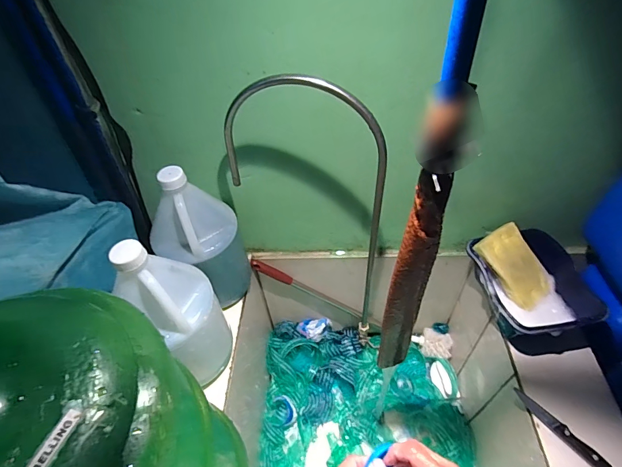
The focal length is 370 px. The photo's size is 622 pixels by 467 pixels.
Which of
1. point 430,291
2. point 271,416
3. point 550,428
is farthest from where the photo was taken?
point 430,291

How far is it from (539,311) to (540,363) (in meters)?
0.087

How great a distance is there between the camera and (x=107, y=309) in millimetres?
315

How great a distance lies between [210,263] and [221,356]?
0.517ft

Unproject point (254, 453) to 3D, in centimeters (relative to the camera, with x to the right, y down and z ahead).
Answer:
(-13.2, 51.9, 86.7)

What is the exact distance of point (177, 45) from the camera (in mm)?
512

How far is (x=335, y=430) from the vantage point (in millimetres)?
892

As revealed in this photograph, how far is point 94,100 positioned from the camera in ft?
1.788

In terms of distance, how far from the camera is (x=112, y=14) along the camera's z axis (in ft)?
1.590

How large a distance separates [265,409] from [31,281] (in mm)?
663

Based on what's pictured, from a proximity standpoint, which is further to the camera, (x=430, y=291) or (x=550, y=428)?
(x=430, y=291)

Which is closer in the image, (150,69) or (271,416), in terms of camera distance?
(150,69)

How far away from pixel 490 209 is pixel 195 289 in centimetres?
56.3

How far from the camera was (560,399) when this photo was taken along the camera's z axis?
0.580 m

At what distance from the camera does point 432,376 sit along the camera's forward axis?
0.932 meters

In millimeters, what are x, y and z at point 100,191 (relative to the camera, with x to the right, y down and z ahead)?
(-387, -78, 674)

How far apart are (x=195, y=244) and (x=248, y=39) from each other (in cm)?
30.8

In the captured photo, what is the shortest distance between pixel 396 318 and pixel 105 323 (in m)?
0.370

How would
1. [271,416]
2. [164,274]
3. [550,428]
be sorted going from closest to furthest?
[164,274] < [550,428] < [271,416]

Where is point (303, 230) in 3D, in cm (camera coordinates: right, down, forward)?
(-1.5, -0.7, 76.2)

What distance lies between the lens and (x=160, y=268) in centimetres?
48.7

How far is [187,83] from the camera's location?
54.2cm
